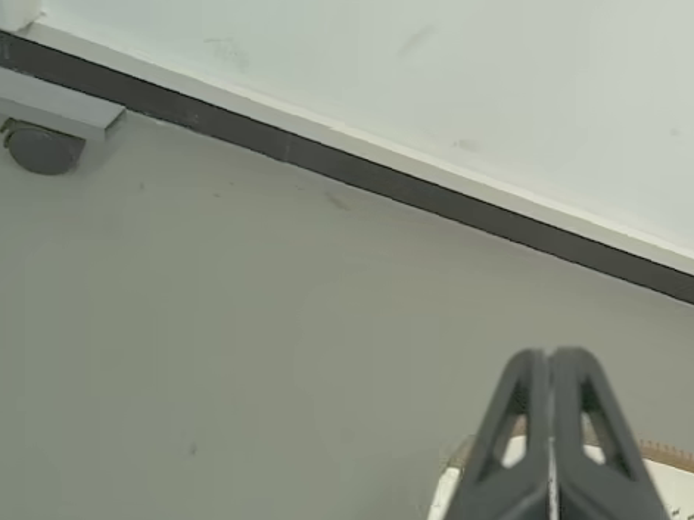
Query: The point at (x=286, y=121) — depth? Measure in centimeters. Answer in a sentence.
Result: The camera sees the point at (x=286, y=121) at a depth of 81.5 centimeters.
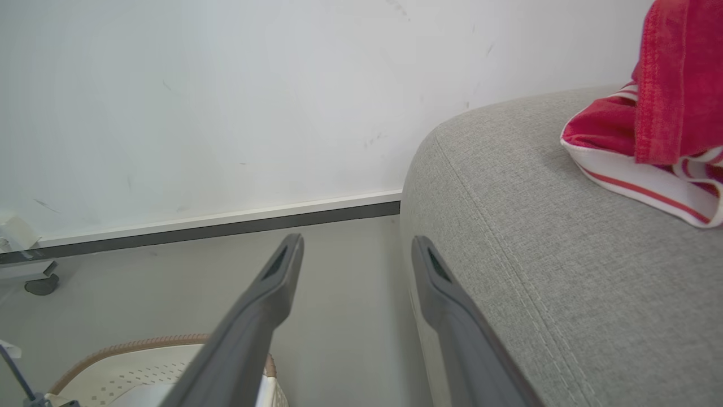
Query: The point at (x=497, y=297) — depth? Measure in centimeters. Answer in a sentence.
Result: The camera sees the point at (x=497, y=297) at a depth of 16.6 centimeters.
